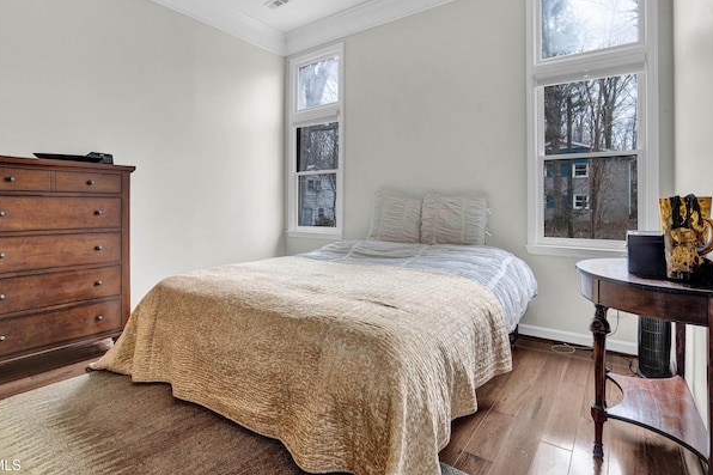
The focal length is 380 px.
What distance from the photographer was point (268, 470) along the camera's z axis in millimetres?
1443

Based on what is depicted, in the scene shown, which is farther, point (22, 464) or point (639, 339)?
point (639, 339)

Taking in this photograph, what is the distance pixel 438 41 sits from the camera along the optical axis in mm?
3341

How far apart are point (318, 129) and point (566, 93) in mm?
2540

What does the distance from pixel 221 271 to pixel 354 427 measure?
4.46ft

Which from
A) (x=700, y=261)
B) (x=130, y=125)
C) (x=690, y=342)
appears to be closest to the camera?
(x=700, y=261)

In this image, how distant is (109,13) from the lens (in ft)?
9.97

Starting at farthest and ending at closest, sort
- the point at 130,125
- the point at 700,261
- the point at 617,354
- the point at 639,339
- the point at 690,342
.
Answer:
1. the point at 130,125
2. the point at 617,354
3. the point at 639,339
4. the point at 690,342
5. the point at 700,261

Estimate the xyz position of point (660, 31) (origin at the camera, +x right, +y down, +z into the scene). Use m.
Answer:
(1.97, -1.33, 2.40)

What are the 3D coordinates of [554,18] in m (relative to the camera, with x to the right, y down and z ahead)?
(1.51, -1.67, 2.85)

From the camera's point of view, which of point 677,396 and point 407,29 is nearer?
point 677,396

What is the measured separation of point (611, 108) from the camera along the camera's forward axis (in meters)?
2.65

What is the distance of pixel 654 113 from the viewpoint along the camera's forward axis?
243 cm

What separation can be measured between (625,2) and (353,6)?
2.33 m

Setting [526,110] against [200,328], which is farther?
[526,110]

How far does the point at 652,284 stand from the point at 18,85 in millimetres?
3722

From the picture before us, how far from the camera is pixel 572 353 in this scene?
8.61 ft

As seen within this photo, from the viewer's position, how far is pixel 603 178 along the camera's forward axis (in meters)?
2.69

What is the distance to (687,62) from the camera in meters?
1.91

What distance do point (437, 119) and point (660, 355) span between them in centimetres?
235

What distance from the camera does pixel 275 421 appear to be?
151 cm

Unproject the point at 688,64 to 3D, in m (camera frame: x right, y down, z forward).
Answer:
(1.68, -0.88, 1.88)

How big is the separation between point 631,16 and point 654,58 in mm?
383
